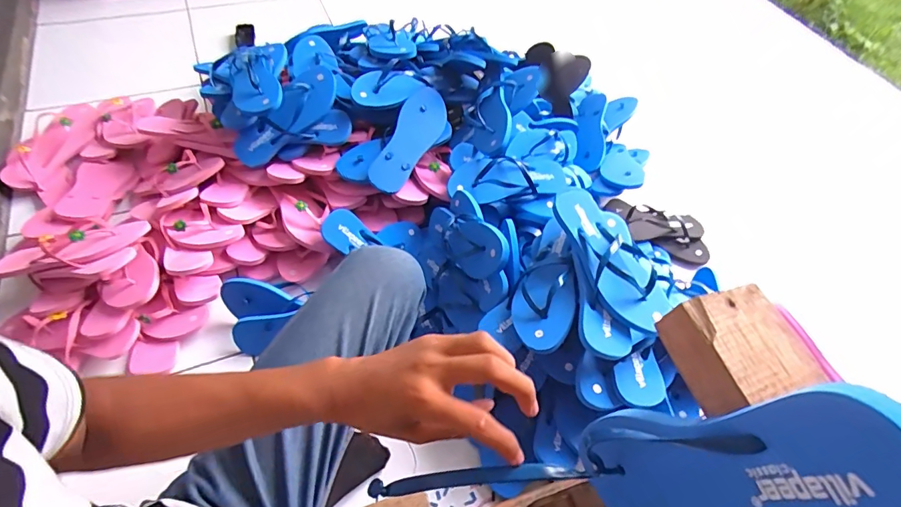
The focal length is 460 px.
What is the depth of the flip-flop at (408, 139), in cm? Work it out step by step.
Endpoints: (437, 91), (383, 192)
Actual size ≈ 22.5 cm
Size in the image = √((437 - 383)² + (192 - 91)²) = 115 px
Distance = focal length · actual size / size in the image = 460 · 22.5 / 115 = 90.0 cm
